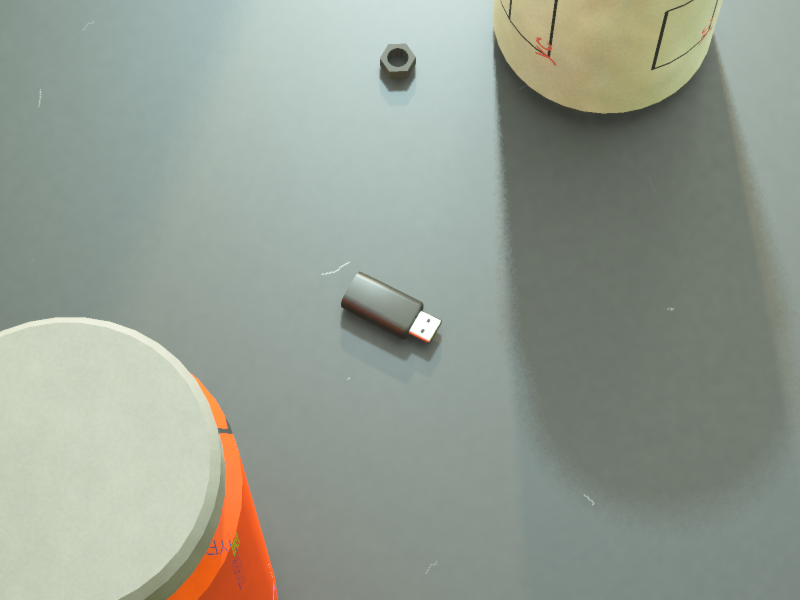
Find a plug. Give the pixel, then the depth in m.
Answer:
(389, 309), 0.538 m

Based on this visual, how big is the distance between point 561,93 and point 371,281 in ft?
0.27

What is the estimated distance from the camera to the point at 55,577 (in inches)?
14.65

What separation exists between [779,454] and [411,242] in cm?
12.4

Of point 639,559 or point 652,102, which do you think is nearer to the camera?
point 639,559

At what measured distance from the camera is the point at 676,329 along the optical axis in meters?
0.54

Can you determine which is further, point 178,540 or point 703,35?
point 703,35

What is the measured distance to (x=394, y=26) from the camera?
22.91 inches

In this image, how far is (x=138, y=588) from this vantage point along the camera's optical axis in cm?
37.1

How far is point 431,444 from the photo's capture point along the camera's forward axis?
0.53 meters

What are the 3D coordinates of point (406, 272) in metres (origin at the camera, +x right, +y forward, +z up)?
(0.002, 0.550, 0.008)

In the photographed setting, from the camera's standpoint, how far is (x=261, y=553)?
1.480 feet

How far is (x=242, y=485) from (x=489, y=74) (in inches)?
8.48

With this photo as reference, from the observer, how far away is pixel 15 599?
0.37 meters

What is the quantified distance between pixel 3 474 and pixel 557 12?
0.22m

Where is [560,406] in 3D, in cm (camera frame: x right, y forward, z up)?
(4.6, 53.4, -3.1)

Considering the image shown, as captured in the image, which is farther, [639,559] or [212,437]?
[639,559]

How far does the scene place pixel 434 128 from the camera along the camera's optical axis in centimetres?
56.8
